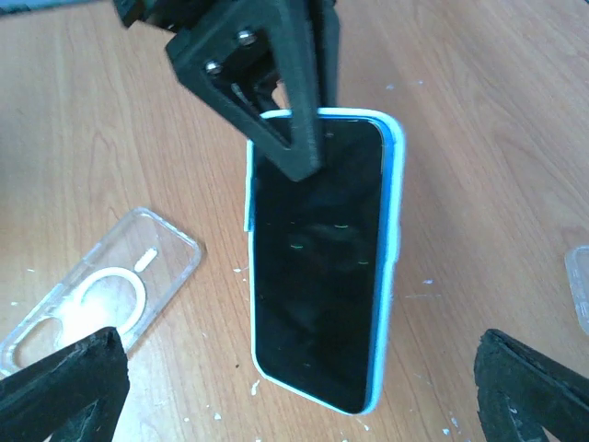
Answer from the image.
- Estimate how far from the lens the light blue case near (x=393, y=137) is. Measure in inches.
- 5.8 inches
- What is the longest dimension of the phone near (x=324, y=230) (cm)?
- 14.7 centimeters
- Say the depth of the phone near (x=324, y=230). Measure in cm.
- 16.9 centimeters
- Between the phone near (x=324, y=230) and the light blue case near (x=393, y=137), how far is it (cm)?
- 5.2 centimeters
